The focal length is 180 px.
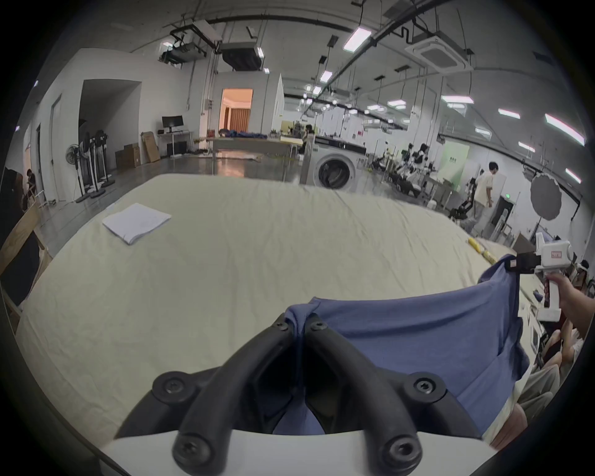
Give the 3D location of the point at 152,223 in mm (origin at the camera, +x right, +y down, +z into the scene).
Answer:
(-397, -40, 371)

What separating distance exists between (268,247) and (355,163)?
1720 mm

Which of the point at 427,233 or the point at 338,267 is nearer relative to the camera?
the point at 338,267

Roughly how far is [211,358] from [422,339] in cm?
28.8

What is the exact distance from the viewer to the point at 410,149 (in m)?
4.595

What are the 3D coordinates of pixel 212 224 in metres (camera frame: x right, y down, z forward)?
(-0.228, -0.036, 0.433)

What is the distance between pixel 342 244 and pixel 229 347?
369 mm

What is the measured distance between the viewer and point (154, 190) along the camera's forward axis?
0.556 m

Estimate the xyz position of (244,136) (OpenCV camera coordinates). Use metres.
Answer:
(-0.501, -0.950, 1.406)

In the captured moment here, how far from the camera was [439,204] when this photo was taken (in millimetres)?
4381

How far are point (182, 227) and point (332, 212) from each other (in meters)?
0.499

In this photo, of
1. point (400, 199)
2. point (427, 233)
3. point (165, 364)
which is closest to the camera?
point (165, 364)

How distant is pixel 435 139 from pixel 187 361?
335.33 inches

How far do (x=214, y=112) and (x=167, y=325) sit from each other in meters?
7.113

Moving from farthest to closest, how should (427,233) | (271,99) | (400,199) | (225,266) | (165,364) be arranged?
(271,99) → (400,199) → (427,233) → (225,266) → (165,364)

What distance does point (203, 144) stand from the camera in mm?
4978

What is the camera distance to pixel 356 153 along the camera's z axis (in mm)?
1665

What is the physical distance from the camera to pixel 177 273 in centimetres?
27.8

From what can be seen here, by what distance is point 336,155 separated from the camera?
1.678 meters

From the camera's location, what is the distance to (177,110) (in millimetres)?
3802

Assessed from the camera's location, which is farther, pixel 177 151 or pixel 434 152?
pixel 434 152

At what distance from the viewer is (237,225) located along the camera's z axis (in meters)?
0.452

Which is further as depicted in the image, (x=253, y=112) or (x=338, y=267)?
(x=253, y=112)
